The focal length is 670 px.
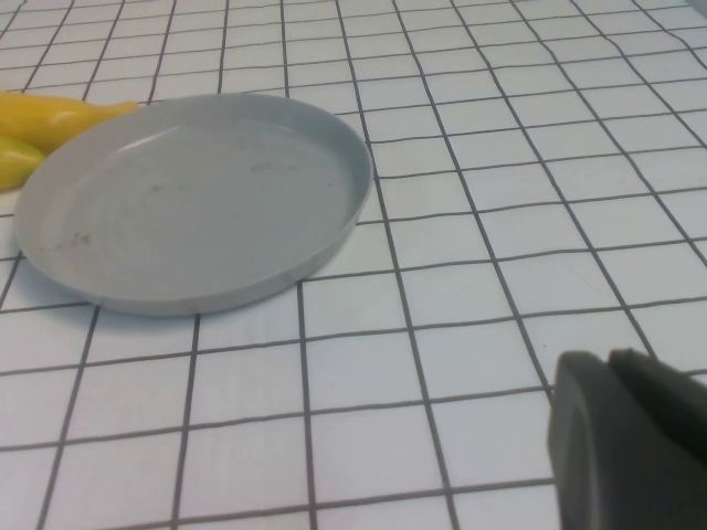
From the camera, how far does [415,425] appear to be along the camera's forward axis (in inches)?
10.44

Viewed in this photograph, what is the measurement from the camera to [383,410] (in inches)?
10.68

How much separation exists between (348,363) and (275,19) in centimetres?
39.2

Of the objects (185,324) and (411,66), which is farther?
(411,66)

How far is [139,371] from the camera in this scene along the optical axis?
0.292 metres

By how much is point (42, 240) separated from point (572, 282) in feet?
0.884

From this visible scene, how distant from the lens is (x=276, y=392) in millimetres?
280

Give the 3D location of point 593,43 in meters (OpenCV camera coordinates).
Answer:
(0.183, -0.179, 0.511)

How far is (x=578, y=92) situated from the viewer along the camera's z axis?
45.9 centimetres

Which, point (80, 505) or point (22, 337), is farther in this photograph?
point (22, 337)

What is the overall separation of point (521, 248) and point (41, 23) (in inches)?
19.35

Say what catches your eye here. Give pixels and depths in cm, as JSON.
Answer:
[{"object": "grey plate", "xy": [188, 199], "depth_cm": 38.2}]

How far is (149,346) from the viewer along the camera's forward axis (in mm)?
303

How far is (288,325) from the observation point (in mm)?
309

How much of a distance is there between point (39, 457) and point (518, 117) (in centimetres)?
33.8

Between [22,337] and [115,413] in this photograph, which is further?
[22,337]

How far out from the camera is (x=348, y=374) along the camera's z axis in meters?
0.285

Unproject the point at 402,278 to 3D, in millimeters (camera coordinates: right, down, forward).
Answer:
(25, 0, 329)
